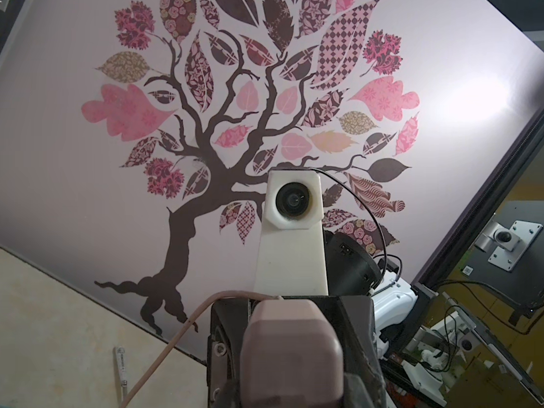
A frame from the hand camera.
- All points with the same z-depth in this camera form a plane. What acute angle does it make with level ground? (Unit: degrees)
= 82
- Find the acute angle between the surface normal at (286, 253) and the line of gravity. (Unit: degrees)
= 75
